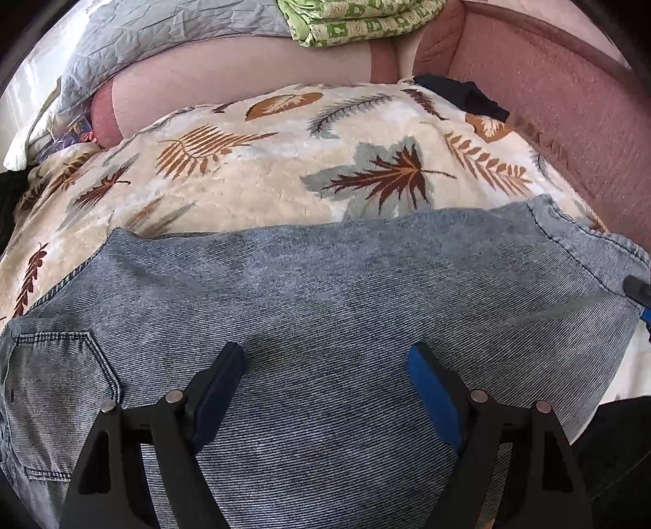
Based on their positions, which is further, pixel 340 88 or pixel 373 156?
pixel 340 88

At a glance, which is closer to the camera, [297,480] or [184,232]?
[297,480]

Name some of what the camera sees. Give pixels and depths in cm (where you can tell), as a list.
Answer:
- stitched back pocket (56, 378)
- folded green cloth (358, 20)
- grey quilt (162, 36)
- denim pants (325, 309): 12.8 cm

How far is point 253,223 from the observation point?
0.589 ft

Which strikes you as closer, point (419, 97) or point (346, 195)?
point (346, 195)

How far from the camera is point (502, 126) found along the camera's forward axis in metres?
0.309

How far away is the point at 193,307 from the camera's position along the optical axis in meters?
0.125

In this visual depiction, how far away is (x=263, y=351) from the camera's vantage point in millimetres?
114

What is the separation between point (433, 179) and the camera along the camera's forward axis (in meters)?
0.212

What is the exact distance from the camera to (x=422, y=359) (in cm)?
9.4

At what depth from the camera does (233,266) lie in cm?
14.5

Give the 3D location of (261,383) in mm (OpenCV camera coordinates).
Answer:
(-28, 48, 104)

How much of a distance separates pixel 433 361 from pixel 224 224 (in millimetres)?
169

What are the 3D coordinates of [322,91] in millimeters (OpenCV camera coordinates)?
(-3, -359, 380)

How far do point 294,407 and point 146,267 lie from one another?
5.11 inches

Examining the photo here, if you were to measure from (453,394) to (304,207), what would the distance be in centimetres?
16.4

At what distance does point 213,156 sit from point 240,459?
0.913ft

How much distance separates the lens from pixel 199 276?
0.138m
